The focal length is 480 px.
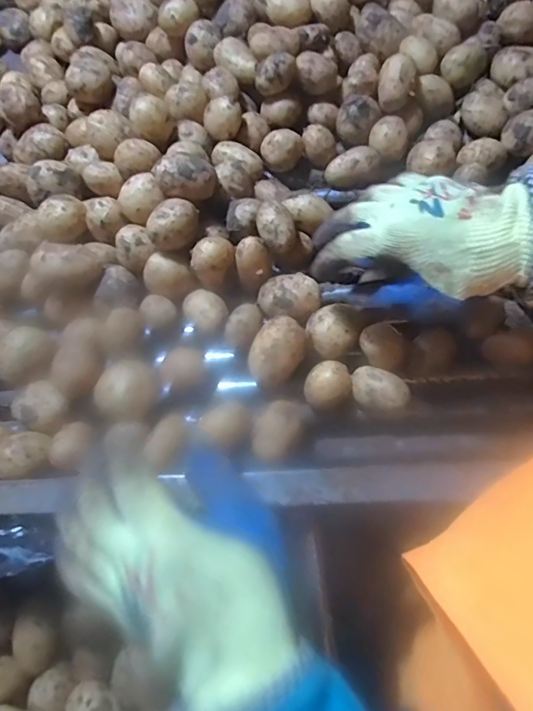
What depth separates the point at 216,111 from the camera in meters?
0.491

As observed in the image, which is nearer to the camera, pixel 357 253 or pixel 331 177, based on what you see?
pixel 357 253

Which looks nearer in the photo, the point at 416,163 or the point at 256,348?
the point at 256,348

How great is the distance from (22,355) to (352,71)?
1.494 feet

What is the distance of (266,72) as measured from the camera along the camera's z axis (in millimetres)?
489

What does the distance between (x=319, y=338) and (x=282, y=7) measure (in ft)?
1.259

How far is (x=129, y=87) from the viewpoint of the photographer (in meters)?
0.553

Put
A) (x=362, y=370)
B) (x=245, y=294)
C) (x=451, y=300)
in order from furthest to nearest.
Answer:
(x=245, y=294)
(x=362, y=370)
(x=451, y=300)

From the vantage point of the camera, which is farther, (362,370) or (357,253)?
(362,370)

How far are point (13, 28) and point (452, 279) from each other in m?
0.674

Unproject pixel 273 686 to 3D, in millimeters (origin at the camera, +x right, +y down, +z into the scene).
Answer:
(3, 157, 229)

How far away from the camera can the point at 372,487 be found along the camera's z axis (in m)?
0.349

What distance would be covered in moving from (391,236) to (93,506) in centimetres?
25.5

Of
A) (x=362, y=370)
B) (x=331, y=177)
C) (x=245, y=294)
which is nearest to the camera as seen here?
(x=362, y=370)

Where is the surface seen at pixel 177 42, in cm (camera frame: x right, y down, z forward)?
(-10.6, -37.4, 56.6)

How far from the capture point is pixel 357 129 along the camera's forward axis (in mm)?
502

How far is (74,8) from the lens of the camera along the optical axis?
0.588 meters

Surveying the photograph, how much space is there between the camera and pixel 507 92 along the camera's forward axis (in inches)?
19.71

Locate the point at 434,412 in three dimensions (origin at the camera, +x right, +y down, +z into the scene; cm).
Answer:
(14.6, 5.0, 41.4)

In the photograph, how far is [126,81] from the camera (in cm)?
55.3

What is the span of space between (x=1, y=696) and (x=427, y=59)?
76.8cm

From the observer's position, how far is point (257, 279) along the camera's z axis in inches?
17.60

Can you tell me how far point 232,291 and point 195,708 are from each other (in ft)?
1.047
